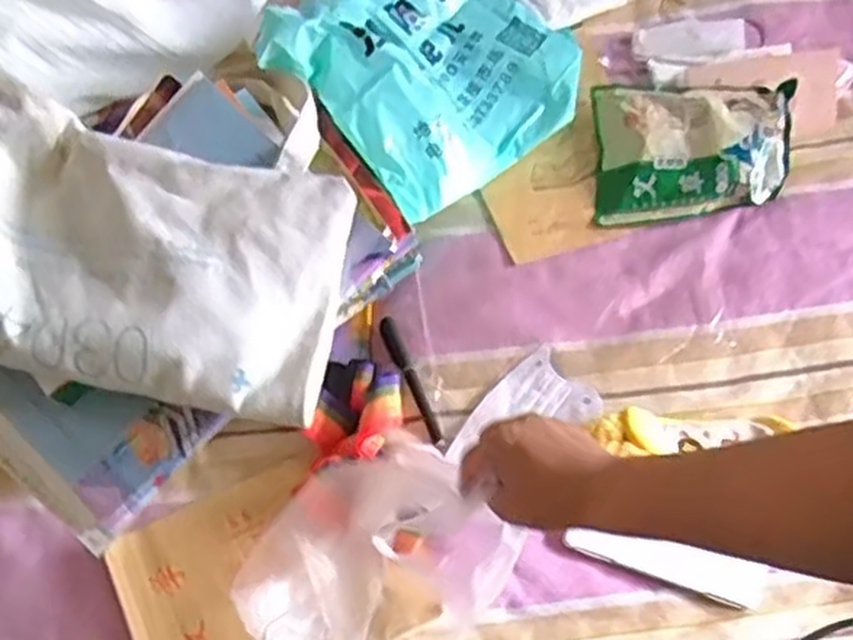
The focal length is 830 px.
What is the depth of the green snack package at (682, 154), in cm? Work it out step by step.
Opposite edges: (596, 152), (791, 152)
Actual size ≈ 19.6 cm
Size in the image = 791 − 596 = 195 px
Depth = focal length × actual size ÷ size in the image = 830 × 19.6 ÷ 195 = 83.4 cm
